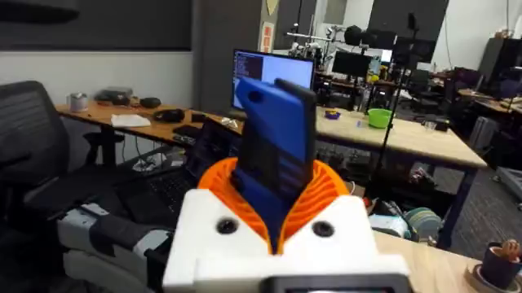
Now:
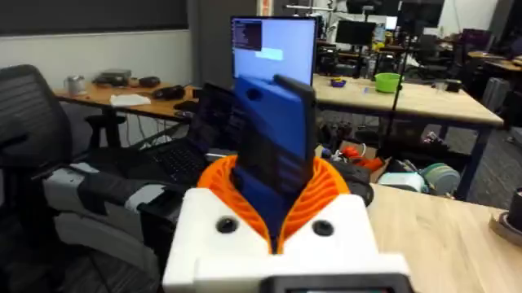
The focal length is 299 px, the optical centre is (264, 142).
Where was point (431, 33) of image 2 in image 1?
[424, 68]
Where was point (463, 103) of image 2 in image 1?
[450, 144]
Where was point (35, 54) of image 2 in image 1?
[39, 67]
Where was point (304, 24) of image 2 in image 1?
[303, 64]
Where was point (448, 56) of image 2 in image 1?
[439, 92]
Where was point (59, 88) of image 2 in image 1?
[61, 103]
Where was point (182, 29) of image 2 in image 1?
[185, 51]
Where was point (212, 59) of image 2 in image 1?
[212, 82]
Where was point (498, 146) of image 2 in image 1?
[485, 185]
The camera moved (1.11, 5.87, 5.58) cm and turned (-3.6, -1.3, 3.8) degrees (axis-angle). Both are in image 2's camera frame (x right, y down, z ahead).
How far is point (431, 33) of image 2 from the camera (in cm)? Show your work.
Same point in image 1: (424, 68)
Lens distortion: small
With the camera's turn undone = (424, 68) rotated by (3.6, 1.3, -3.8) degrees = (430, 36)
Shift in y = 36 - 33 = 3 px, too small to triangulate
Depth ≈ 608.5 cm
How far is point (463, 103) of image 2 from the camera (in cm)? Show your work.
Same point in image 1: (450, 144)
Lens distortion: small
With the camera's turn undone = (450, 144) rotated by (3.6, 1.3, -3.8) degrees = (459, 112)
Shift in y = 112 - 103 = 9 px, too small to triangulate
Depth ≈ 216.2 cm
